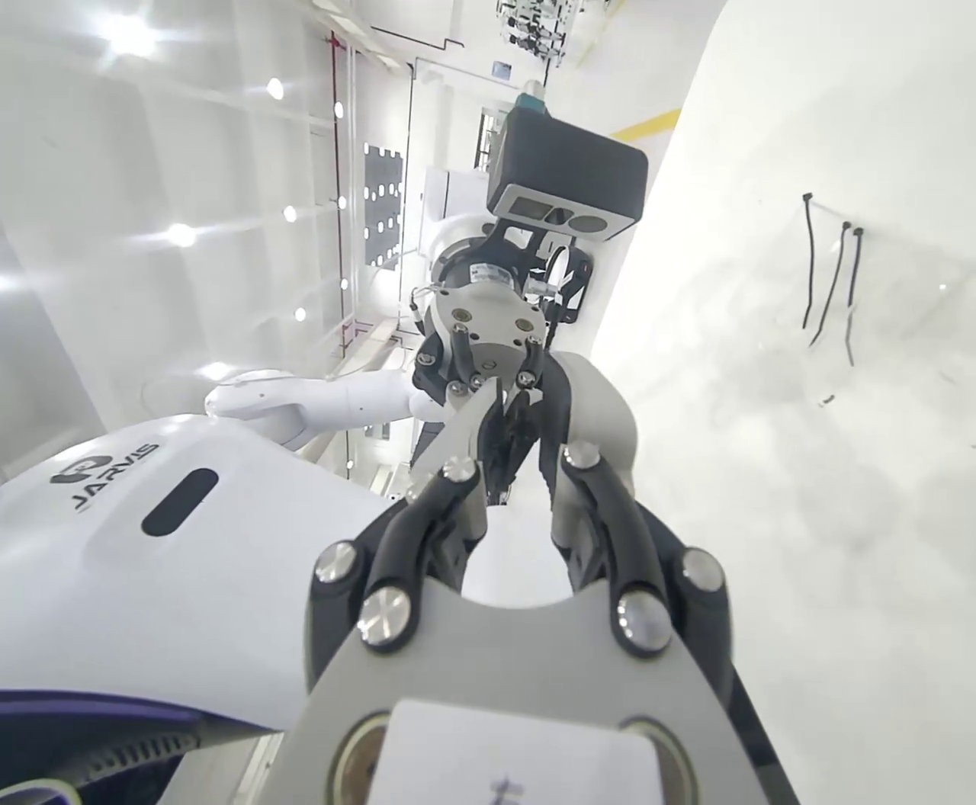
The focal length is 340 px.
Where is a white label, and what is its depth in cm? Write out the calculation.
Position in the image: (442, 755)
Opposite edges: (382, 752), (655, 752)
Size in pixels = 655 - 382 = 273 px
True size ≈ 3.7 cm
Distance = focal length * true size / size in pixels = 340 * 3.7 / 273 = 4.6 cm
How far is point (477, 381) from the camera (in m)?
0.173
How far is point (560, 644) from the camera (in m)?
0.057
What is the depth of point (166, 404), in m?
4.332
